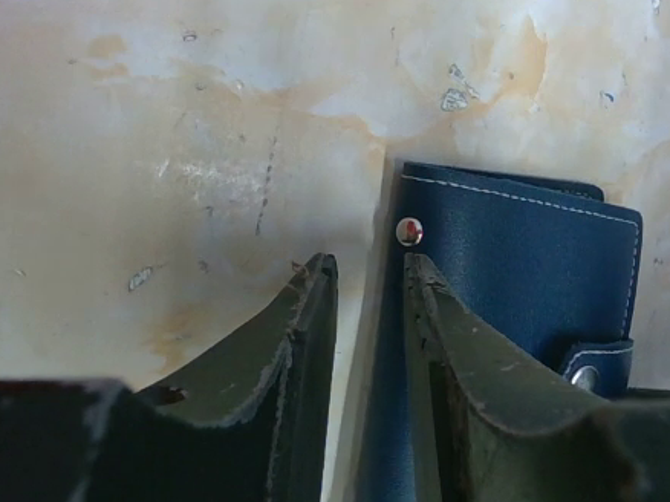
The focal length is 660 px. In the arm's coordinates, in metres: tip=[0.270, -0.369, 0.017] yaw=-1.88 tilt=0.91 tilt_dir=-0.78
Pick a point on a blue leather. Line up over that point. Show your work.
Blue leather: at (531, 245)
Where the gripper would land: (345, 264)
Offset right in the picture ≈ 0.048 m
Offset up in the picture ≈ 0.002 m
Picture right, in the arm's axes = (cos(yaw), sin(yaw)) = (cos(-1.88), sin(-1.88)) = (-0.304, -0.953)
Picture up, in the arm's axes = (-sin(yaw), cos(yaw)) = (0.953, -0.304)
Move = offset right × picture right + offset up × picture up = 0.048 × (-0.304, -0.953) + 0.002 × (0.953, -0.304) = (-0.013, -0.046) m
New position = tip + move = (0.270, -0.369) + (-0.013, -0.046) = (0.257, -0.415) m
Length of the move = √((-0.013)² + (-0.046)²) = 0.048 m
Lined up already (within 0.02 m)? 0.048 ≥ 0.02, so no
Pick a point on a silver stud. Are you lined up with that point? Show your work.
Silver stud: at (409, 231)
Where the gripper would land: (345, 264)
Offset right in the picture ≈ 0.015 m
Offset up in the picture ≈ 0.007 m
Picture right, in the arm's axes = (cos(yaw), sin(yaw)) = (cos(-1.88), sin(-1.88)) = (-0.304, -0.953)
Picture up, in the arm's axes = (-sin(yaw), cos(yaw)) = (0.953, -0.304)
Move = offset right × picture right + offset up × picture up = 0.015 × (-0.304, -0.953) + 0.007 × (0.953, -0.304) = (0.002, -0.016) m
New position = tip + move = (0.270, -0.369) + (0.002, -0.016) = (0.272, -0.385) m
Length of the move = √(0.002² + (-0.016)²) = 0.016 m
Lined up (within 0.02 m)? 0.016 < 0.02, so yes
